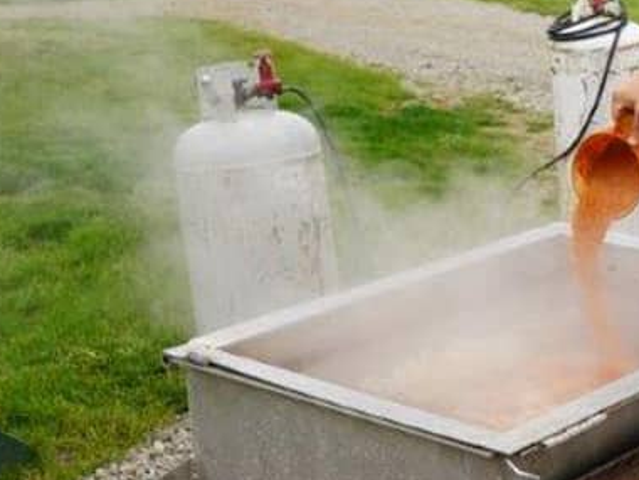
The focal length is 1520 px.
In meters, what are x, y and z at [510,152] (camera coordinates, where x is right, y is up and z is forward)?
(1.23, 0.56, 9.66)

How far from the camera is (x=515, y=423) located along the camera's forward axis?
2.83 meters

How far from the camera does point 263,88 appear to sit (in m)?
4.98

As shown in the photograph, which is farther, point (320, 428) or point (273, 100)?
point (273, 100)

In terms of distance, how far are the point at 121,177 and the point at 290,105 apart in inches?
85.5

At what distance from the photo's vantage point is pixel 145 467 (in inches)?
201

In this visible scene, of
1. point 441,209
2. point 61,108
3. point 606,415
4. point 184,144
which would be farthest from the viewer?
point 61,108

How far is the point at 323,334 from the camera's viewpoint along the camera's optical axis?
316 cm

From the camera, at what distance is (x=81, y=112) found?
11065mm

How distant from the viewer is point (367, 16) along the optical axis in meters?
17.4

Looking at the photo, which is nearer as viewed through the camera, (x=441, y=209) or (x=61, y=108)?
(x=441, y=209)

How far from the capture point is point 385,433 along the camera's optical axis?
8.20 feet

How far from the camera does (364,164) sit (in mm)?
8999

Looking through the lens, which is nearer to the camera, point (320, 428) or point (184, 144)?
point (320, 428)

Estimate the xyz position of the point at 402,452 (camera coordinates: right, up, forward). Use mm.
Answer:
(137, -344, 2481)

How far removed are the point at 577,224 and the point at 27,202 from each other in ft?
17.8

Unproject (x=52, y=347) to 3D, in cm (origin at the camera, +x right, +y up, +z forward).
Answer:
(-102, -41, 609)

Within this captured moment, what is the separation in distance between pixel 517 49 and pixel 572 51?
966 centimetres

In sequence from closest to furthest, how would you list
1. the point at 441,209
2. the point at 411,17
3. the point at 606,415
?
the point at 606,415, the point at 441,209, the point at 411,17

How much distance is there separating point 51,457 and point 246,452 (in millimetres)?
2494

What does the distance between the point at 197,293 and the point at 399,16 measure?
1263cm

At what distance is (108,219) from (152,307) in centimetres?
152

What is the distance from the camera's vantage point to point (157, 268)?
23.4 feet
